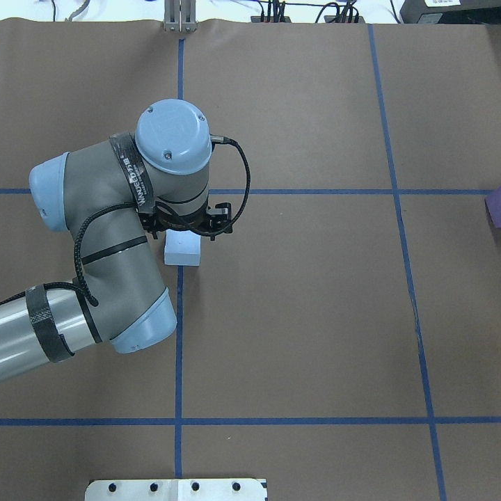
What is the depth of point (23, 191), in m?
0.894
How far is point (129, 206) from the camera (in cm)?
51.2
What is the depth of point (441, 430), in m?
0.759
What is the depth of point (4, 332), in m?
0.475
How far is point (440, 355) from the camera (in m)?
0.796
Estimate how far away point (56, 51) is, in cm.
101.7
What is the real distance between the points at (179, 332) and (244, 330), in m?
0.109
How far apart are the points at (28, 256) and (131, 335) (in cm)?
42.3
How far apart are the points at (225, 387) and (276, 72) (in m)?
0.632
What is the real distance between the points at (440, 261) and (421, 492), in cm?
37.8
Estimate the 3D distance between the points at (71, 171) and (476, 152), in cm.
80.7
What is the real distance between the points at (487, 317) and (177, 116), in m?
0.662
